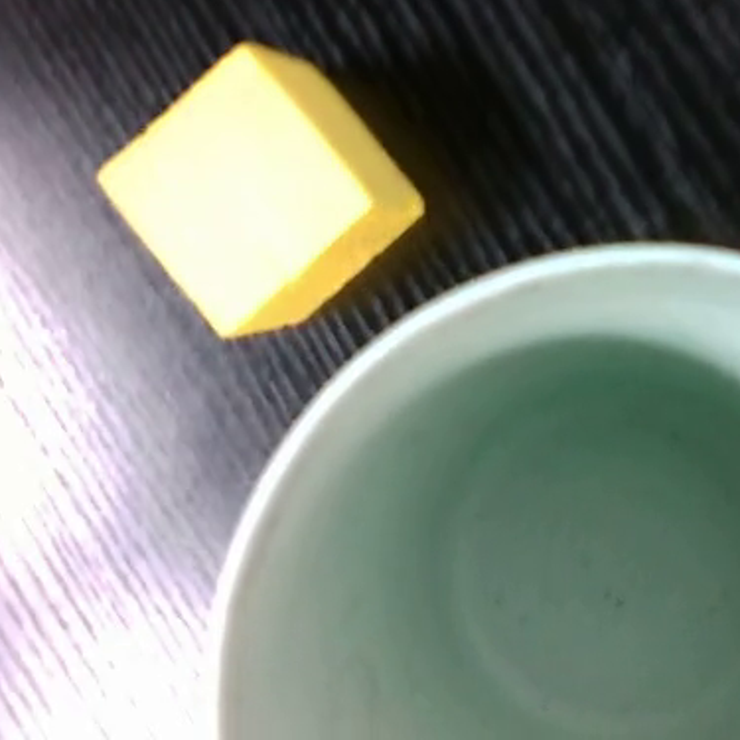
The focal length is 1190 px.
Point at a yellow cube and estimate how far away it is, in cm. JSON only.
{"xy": [257, 188], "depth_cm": 20.9}
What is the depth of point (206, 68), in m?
0.245
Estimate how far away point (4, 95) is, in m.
0.252
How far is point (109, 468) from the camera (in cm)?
25.3
